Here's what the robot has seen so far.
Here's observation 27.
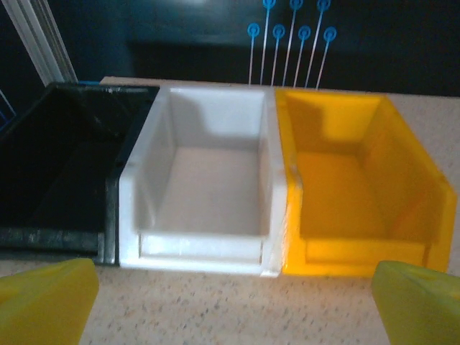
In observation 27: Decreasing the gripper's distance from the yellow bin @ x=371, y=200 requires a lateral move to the right.
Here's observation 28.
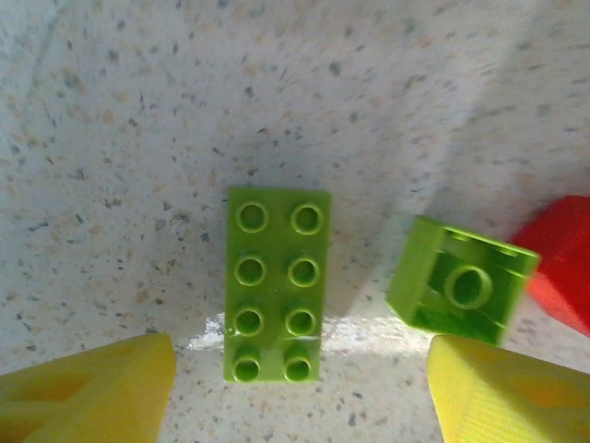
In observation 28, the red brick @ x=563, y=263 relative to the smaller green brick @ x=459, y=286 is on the right.
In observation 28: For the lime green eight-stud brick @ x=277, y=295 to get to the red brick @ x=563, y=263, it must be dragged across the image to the right.
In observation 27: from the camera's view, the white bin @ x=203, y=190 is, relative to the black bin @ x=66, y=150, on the right.
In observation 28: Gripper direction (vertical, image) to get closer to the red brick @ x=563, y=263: up.
